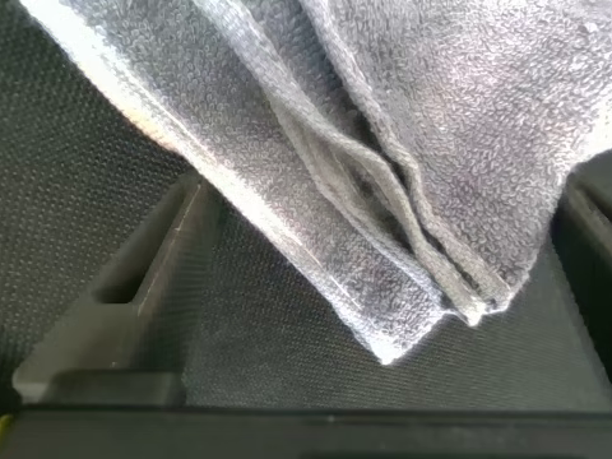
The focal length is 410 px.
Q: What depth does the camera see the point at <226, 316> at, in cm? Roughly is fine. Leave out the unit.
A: 11
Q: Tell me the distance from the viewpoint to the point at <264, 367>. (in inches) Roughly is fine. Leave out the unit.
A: 5
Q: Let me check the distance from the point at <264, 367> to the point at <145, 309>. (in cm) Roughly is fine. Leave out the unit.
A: 6
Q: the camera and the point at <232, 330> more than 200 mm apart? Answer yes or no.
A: no
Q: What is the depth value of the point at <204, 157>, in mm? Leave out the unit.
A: 88
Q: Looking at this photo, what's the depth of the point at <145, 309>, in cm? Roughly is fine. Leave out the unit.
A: 7
